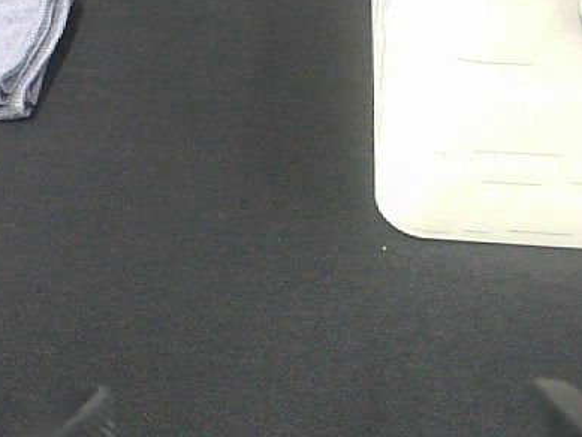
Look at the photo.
Q1. What's the camera's distance to the point at column 169, row 404?
A1. 15.1 inches

Q2. Does the point at column 259, row 65 appear deeper in the image than the point at column 475, row 14? Yes or no?
A2. yes

Q3. Estimate the distance from the camera to the point at column 542, row 68.
A3. 13.5 inches

Q4. So how far away from us is the point at column 189, row 349 in this picture?
A4. 15.9 inches

Q5. Is the point at column 100, row 433 more distant from the camera than 7 inches? Yes or no?
A5. no

Q6. What distance separates the point at column 100, row 433 from the point at column 475, row 14?
A6. 10.5 inches

